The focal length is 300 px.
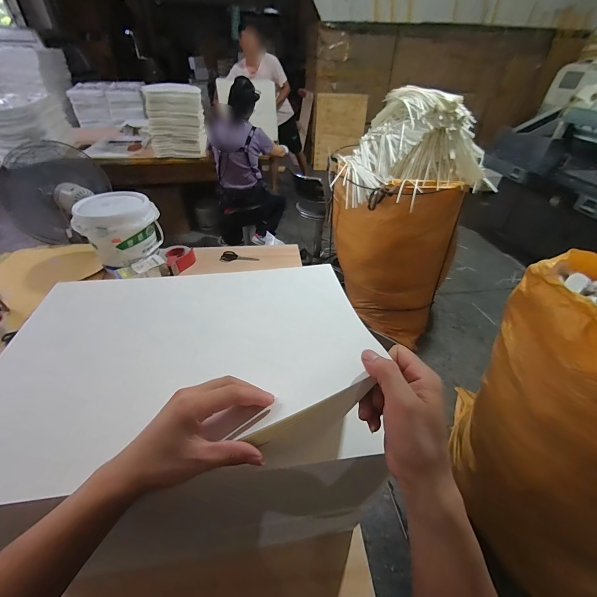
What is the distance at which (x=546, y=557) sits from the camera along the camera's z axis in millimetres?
998

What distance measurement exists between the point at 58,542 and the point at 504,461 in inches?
50.12

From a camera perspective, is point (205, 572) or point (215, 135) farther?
point (215, 135)

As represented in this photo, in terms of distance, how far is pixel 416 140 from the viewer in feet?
4.65

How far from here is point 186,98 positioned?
2102 millimetres

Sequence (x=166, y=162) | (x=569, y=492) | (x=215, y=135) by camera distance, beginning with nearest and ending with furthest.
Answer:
1. (x=569, y=492)
2. (x=215, y=135)
3. (x=166, y=162)

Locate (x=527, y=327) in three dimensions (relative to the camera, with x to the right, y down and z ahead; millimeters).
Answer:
(721, 91, 939)

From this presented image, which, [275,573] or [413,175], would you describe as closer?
[275,573]

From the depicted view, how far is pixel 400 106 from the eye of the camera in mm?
1568

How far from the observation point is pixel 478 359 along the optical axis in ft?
6.08

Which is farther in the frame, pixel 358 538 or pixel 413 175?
pixel 413 175

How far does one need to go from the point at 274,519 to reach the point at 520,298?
984 millimetres

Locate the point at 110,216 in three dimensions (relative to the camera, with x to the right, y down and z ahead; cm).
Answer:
(-63.2, -27.6, 100.0)

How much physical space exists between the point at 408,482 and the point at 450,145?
155.1cm

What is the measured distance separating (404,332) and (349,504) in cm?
175.3

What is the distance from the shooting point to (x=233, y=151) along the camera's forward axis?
6.482 feet

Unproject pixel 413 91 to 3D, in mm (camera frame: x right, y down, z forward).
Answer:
(597, -1072, 1544)

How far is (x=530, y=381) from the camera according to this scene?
91.0 cm

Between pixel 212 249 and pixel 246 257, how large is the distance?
0.15 meters

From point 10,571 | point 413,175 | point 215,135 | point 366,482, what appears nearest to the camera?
point 10,571

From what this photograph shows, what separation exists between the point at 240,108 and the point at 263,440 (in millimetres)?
2181

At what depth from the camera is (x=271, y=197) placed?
225.5cm

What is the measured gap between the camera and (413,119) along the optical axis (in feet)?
4.74
